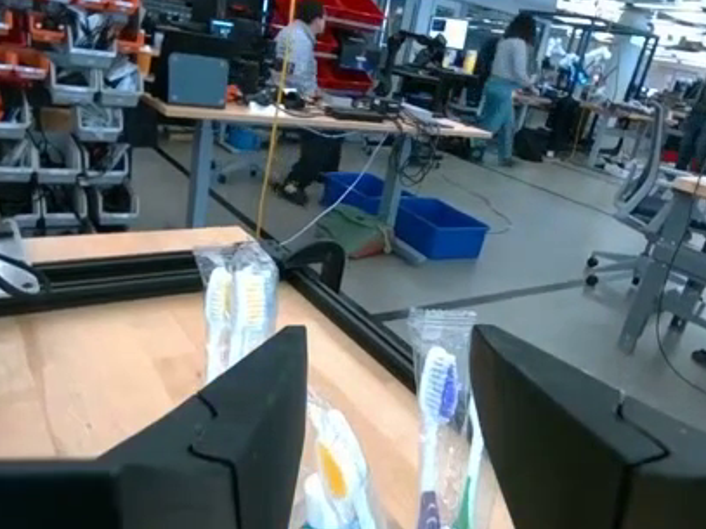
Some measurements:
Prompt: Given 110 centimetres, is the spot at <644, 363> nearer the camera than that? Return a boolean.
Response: false

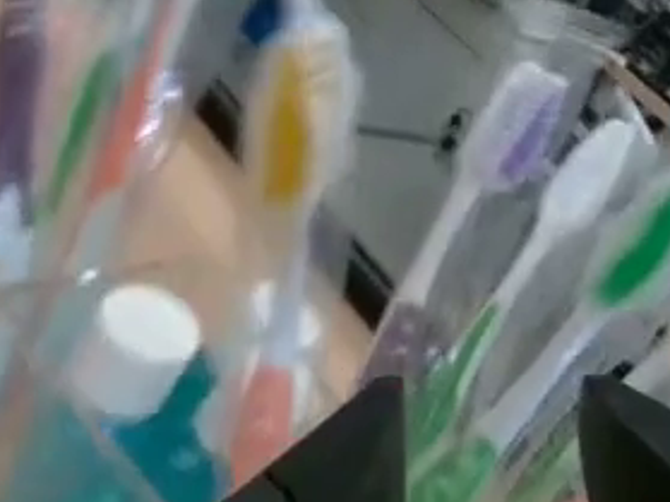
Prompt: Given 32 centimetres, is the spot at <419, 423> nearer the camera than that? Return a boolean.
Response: true

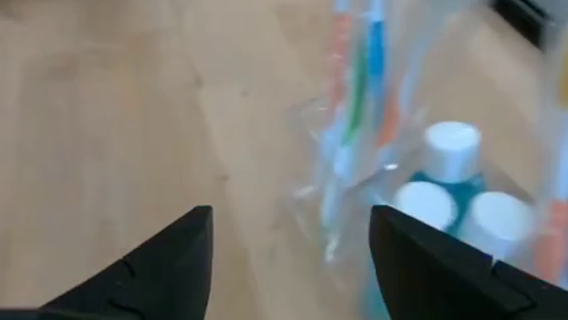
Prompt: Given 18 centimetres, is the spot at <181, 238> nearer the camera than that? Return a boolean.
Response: true

